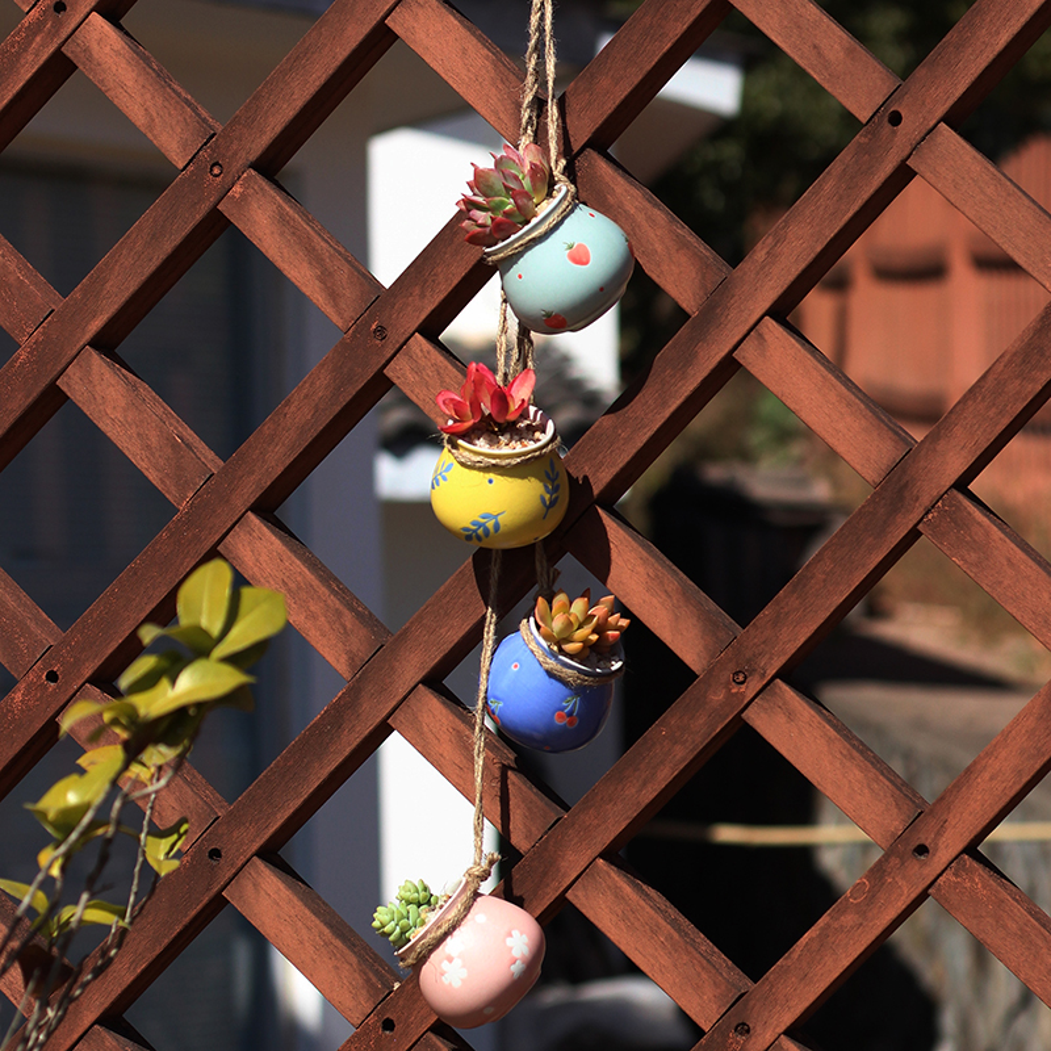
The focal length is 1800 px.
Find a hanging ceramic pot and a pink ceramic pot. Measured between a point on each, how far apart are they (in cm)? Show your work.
Hanging ceramic pot: at (565, 267), depth ≈ 90.8 cm
Pink ceramic pot: at (482, 963), depth ≈ 91.8 cm
Difference in the image plane ≈ 35.6 cm
Depth difference = 91.8 − 90.8 = 1.0 cm
Total distance = √(difference in the image plane² + depth difference²) = √(35.6² + 1.0²) = 35.6 cm
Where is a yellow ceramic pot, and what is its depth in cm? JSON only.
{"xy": [502, 494], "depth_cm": 90.7}
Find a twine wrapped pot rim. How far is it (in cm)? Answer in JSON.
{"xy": [505, 453], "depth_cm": 90.8}
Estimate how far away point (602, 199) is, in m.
0.957
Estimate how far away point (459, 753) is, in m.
0.983
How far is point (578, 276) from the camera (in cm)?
90.9
